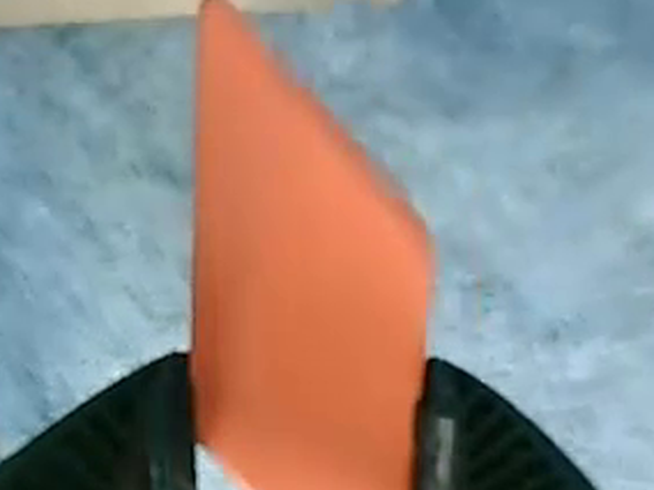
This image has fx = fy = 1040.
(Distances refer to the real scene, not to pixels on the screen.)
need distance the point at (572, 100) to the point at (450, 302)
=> 4.3 centimeters
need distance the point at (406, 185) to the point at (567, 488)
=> 5.7 centimeters
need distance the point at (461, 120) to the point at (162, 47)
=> 4.4 centimeters
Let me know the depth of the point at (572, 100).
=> 13.3 centimeters
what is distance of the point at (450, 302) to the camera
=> 16.3 centimeters
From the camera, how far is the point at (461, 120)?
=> 14.0 centimeters
